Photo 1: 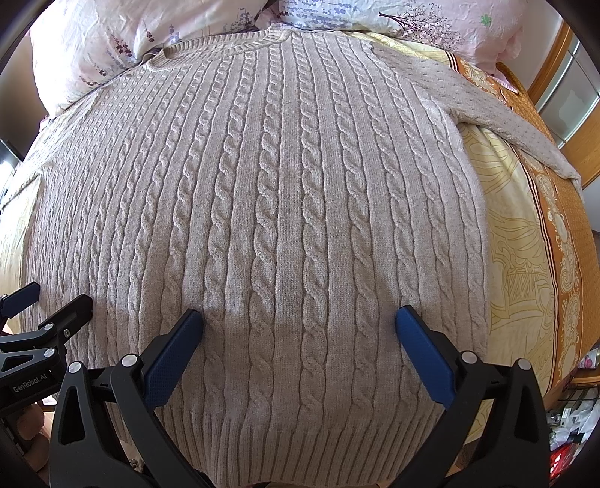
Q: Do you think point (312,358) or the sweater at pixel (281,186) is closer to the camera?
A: I'd say point (312,358).
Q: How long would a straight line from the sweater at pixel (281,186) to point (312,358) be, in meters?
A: Roughly 0.089m in a straight line.
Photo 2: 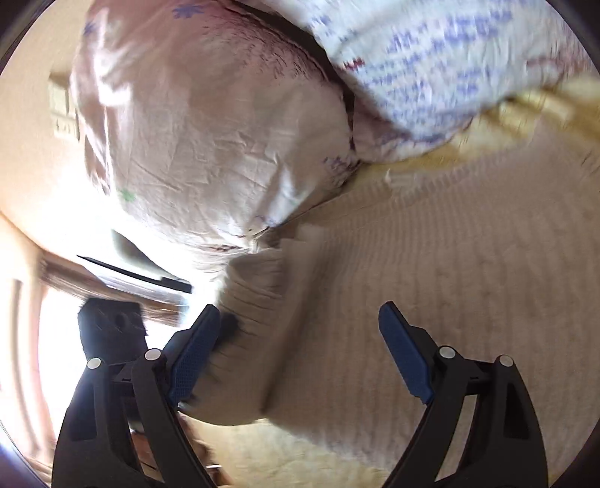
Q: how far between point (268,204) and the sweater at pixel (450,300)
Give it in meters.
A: approx 0.171m
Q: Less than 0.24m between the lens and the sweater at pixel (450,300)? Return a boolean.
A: true
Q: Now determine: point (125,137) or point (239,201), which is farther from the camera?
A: Point (239,201) is deeper.
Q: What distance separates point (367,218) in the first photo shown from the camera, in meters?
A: It's 0.118m away.
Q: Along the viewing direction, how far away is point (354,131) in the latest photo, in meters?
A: Depth: 0.186m.
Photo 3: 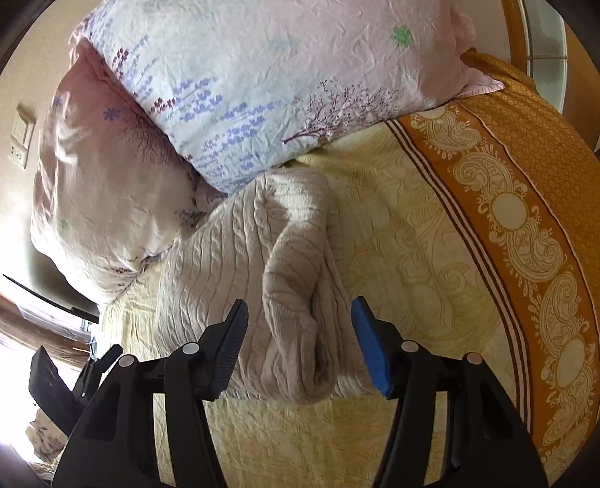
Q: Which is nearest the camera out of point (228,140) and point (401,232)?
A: Point (401,232) is in front.
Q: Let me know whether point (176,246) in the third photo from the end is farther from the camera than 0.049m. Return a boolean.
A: true
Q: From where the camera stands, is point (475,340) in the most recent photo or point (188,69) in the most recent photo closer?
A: Point (475,340) in the most recent photo is closest.
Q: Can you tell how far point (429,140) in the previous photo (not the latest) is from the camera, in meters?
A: 0.151m.
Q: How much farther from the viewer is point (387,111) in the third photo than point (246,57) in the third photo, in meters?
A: 0.055m, approximately.
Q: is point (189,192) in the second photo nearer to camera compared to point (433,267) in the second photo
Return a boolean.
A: false
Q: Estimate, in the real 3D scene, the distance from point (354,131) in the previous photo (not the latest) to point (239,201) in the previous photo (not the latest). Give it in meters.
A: 0.124m
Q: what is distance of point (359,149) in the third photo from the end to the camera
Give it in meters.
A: About 0.132m from the camera.
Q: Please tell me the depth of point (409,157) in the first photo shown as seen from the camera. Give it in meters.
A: That's 0.132m.
